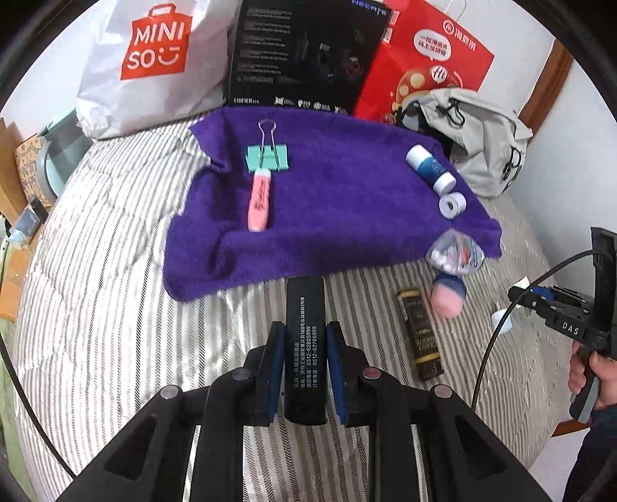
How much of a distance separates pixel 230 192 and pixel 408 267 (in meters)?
0.176

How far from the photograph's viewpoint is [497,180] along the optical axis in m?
0.294

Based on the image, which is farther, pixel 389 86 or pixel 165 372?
pixel 389 86

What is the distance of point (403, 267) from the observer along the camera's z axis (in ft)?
0.681

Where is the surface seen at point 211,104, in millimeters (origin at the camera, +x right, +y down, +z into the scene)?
(-141, -249, 277)

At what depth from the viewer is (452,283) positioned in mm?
187

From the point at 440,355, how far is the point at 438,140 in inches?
15.10

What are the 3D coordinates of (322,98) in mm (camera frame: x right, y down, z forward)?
(29, -276, 312)

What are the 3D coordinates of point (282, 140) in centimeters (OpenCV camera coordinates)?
(-2.8, -15.8, 26.1)

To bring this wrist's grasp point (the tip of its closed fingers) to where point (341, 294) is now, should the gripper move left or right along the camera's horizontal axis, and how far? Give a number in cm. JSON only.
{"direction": "right", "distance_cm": 2.9}

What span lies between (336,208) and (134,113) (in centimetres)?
30.2

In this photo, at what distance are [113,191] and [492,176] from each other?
21.51 inches

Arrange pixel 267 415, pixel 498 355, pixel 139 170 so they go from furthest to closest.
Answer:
pixel 139 170 > pixel 498 355 > pixel 267 415

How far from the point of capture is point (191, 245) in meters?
0.129

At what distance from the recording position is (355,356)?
3.41 inches

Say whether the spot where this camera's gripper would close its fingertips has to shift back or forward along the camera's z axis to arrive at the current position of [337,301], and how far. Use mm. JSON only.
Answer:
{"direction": "forward", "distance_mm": 47}

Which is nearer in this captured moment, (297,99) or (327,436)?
(327,436)

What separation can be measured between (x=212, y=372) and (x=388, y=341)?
129mm

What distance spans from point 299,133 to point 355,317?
235 millimetres

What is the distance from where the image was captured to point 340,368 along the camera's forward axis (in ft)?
0.263

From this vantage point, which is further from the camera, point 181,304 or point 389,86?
point 389,86

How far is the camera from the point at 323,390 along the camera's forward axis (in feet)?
0.336

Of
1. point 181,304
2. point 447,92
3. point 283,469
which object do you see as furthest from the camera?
point 447,92

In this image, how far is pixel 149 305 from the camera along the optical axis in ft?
0.469

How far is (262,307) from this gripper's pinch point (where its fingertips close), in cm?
4.4

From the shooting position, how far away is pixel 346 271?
7.57 inches

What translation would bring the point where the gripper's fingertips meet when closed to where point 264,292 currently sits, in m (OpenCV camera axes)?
(-0.029, -0.017, 0.038)
